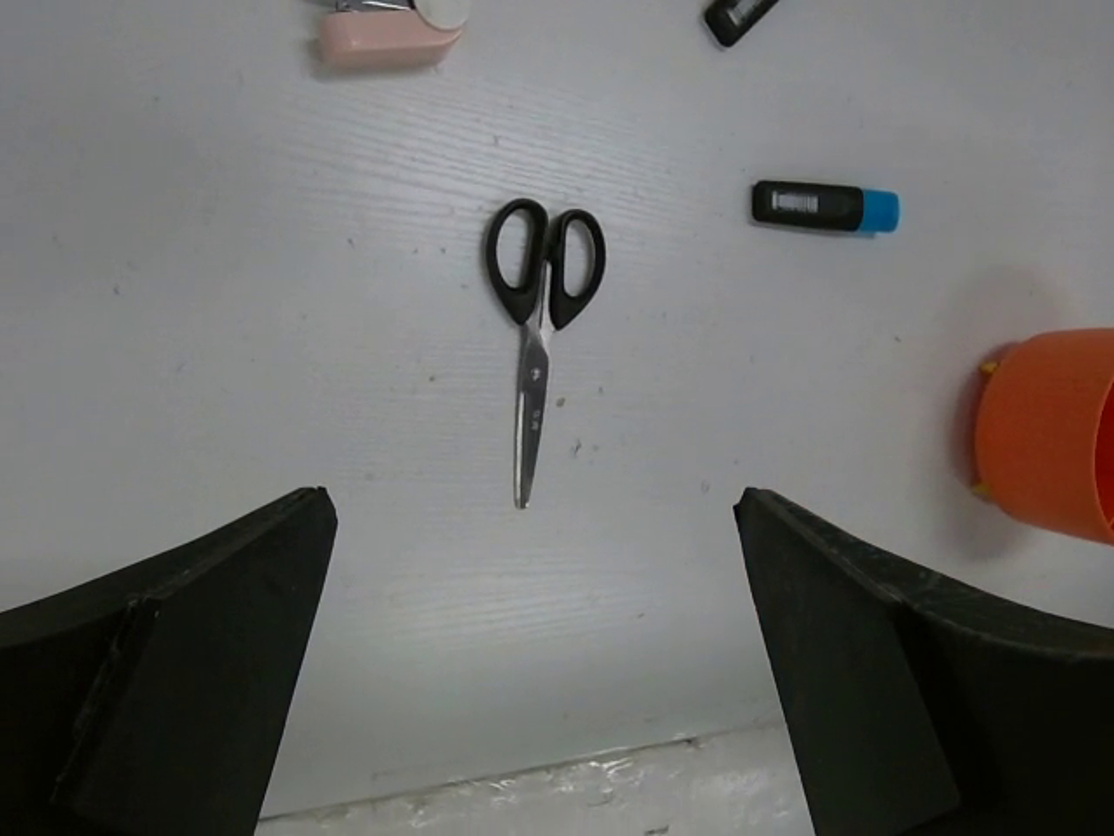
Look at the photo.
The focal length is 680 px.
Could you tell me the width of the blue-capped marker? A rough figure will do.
1 inch
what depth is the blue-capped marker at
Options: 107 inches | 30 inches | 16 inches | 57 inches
16 inches
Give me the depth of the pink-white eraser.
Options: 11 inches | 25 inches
11 inches
